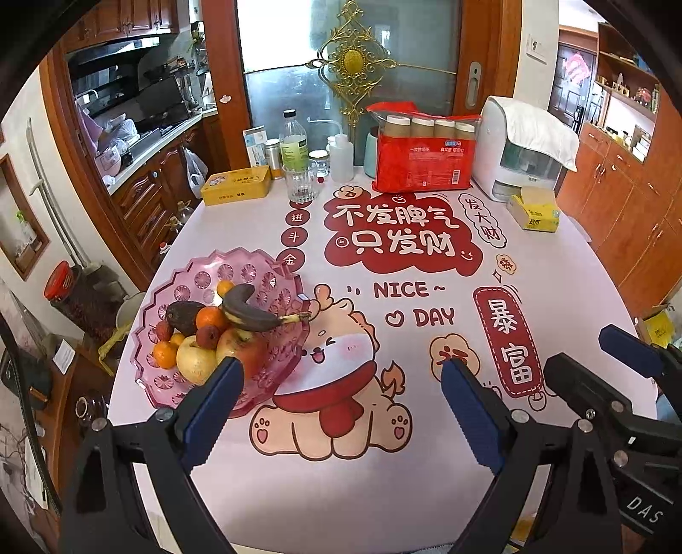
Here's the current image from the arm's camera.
Which is further off, point (329,494) or point (372,108)? Answer in JSON. -> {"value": "point (372,108)"}
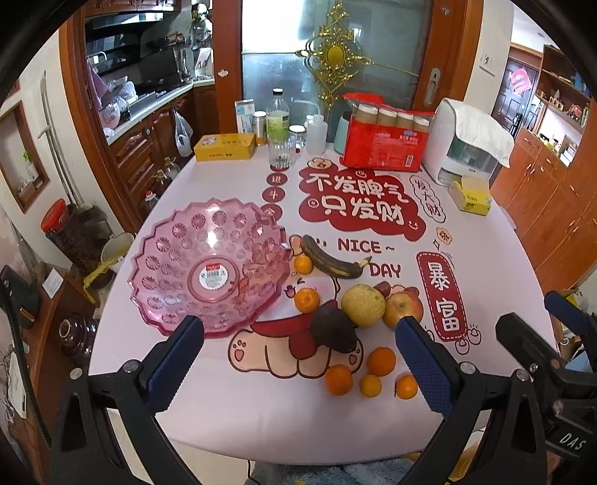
Which is further off, point (416,189) or point (108,289)? Answer in JSON. -> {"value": "point (108,289)"}
